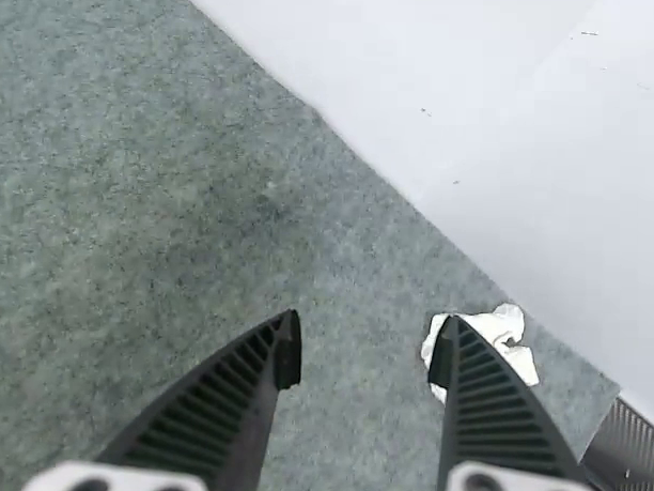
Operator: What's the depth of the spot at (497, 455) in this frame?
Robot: The distance between the lens and the spot at (497, 455) is 82 mm.
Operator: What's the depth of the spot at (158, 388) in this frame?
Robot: The distance between the lens and the spot at (158, 388) is 259 mm.
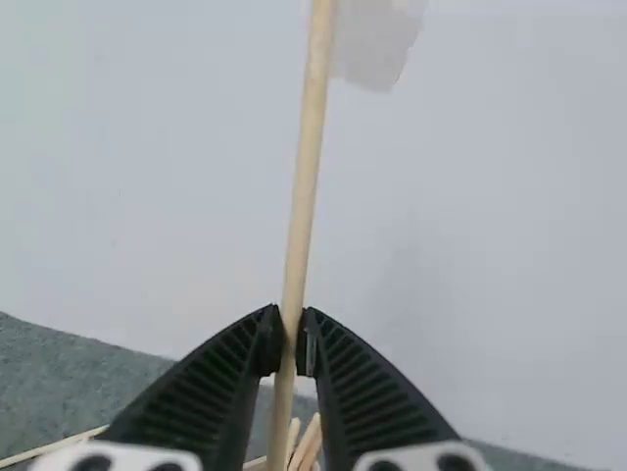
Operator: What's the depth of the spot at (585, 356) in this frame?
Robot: The distance between the lens and the spot at (585, 356) is 429 mm.
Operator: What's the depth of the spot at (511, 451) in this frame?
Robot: The distance between the lens and the spot at (511, 451) is 487 mm.
